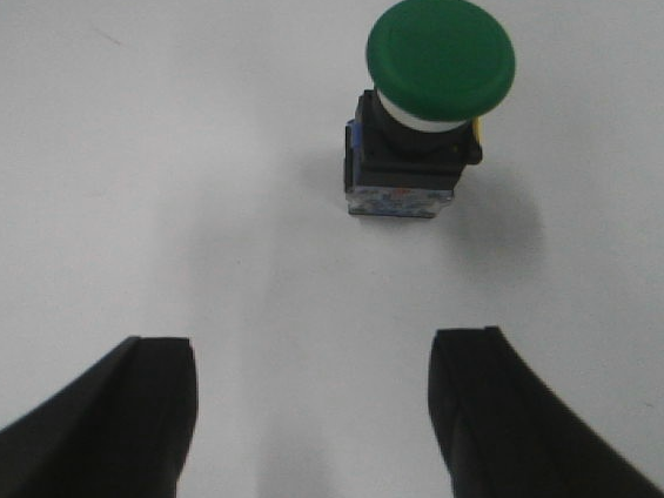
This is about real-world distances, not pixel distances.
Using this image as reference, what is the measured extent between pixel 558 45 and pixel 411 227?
107mm

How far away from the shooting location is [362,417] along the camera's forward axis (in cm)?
19.7

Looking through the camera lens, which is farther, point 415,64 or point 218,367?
point 218,367

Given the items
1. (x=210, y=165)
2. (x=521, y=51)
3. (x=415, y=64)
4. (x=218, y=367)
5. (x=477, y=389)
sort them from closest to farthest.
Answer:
(x=477, y=389) < (x=415, y=64) < (x=218, y=367) < (x=210, y=165) < (x=521, y=51)

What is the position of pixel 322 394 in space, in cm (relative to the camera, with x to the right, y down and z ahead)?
(-0.3, 4.9, 19.9)

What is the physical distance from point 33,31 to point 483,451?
0.240 m

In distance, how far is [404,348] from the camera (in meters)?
0.205

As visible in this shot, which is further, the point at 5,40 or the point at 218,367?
the point at 5,40

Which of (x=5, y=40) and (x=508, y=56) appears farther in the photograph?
(x=5, y=40)

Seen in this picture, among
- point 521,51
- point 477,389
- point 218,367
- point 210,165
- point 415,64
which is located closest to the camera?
point 477,389

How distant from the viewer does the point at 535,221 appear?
221mm

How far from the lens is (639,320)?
0.211 m

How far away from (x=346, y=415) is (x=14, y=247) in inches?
5.17

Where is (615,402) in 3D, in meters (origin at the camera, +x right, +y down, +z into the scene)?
(0.095, 0.051, 0.202)

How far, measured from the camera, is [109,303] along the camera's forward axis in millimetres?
202

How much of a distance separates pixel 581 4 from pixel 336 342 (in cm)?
18.6

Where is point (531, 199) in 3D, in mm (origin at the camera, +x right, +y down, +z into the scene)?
(76, -19, 223)

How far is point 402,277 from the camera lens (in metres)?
0.212

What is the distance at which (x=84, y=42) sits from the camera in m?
0.233

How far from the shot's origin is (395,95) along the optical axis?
0.496 feet

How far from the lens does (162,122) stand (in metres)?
0.224

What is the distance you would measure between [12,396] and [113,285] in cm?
4.7
